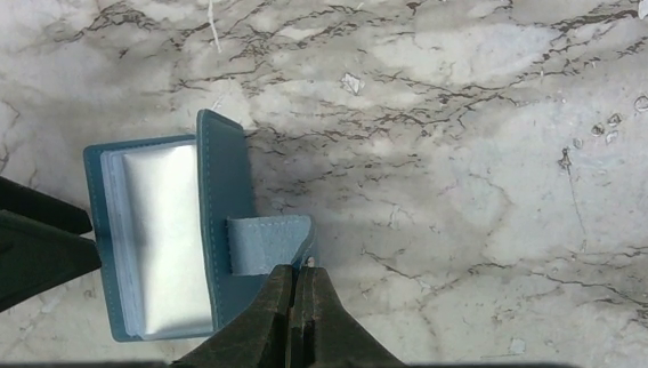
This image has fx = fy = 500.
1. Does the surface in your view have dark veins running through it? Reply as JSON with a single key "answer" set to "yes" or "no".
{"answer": "yes"}
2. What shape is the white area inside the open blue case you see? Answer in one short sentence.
The white area is roughly rectangular.
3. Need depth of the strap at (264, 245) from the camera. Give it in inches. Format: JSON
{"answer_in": 8}
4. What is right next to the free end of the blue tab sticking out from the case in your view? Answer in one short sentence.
The free end of the blue tab is at the tips of the black gripper fingers.
